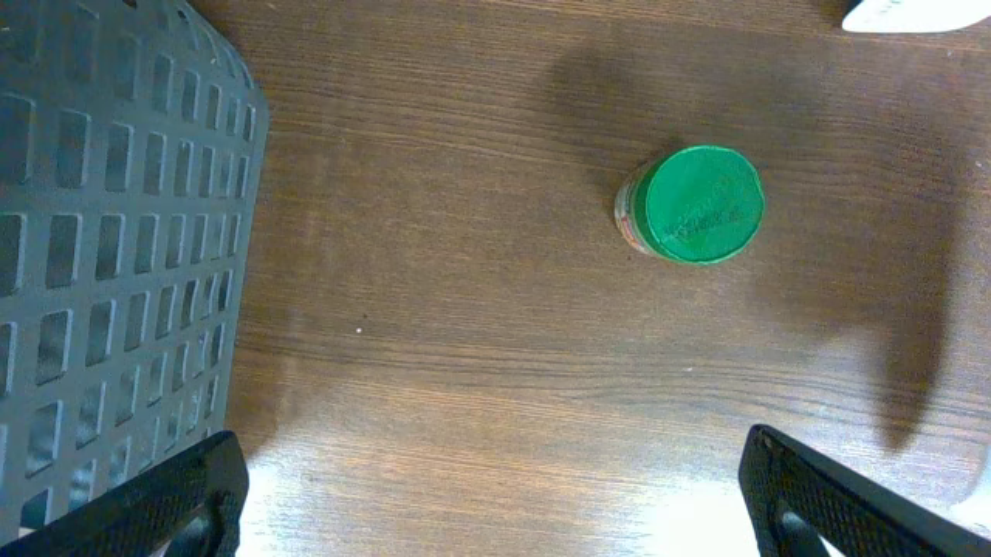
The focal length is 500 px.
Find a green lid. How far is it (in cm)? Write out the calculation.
Location: (700, 195)
Opposite edges: (635, 205), (764, 205)
Size in the image = 764 - 635 = 129 px
Actual size ≈ 7.0 cm
Depth = focal length * actual size / size in the image = 500 * 7.0 / 129 = 27.1 cm
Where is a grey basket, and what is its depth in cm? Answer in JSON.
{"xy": [135, 110], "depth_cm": 20.9}
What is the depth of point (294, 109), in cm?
35.8
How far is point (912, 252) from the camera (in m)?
0.36
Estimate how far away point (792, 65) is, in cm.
34.8
